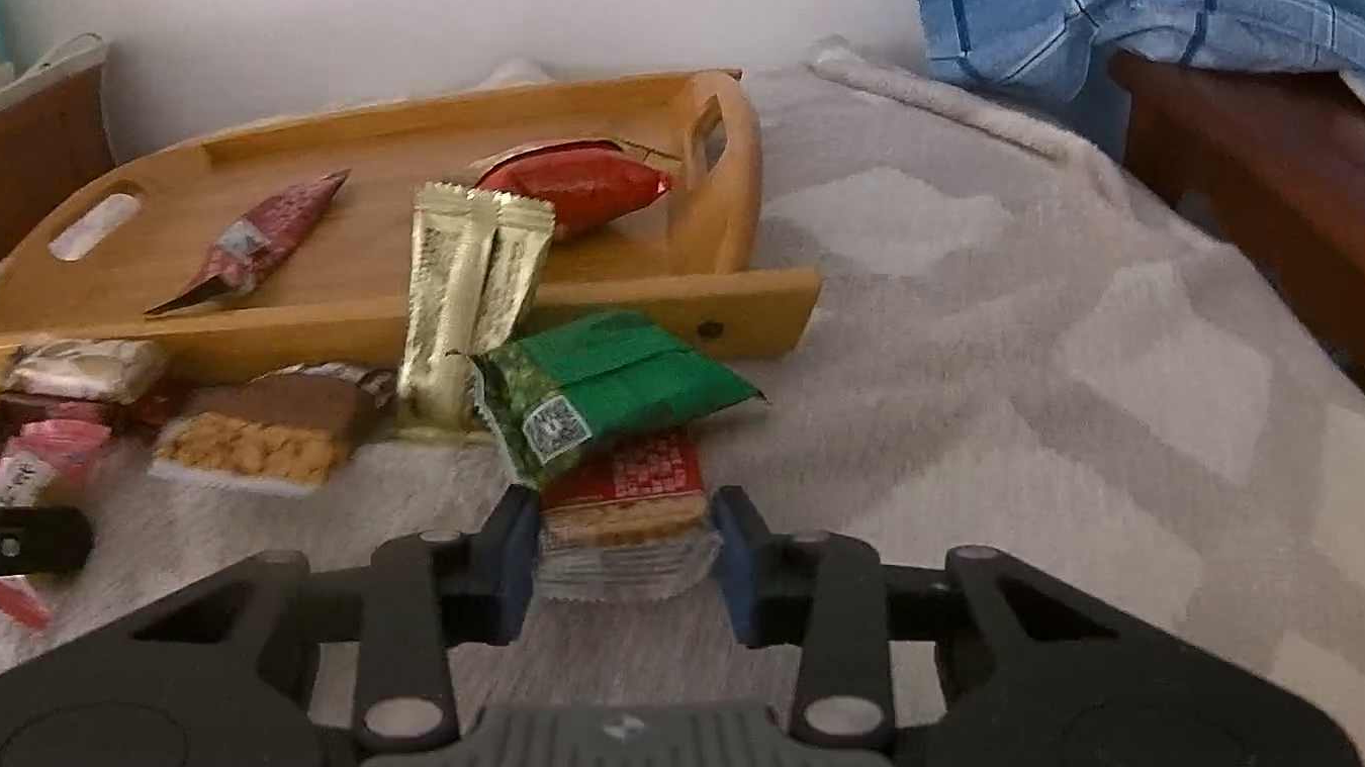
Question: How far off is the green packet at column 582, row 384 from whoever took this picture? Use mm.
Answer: That's 165 millimetres.

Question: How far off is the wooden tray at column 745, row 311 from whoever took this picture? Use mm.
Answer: That's 205 millimetres.

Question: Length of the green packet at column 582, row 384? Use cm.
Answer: Looks like 5.1 centimetres.

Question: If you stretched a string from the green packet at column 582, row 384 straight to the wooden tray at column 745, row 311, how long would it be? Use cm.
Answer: Looks like 6.0 centimetres.

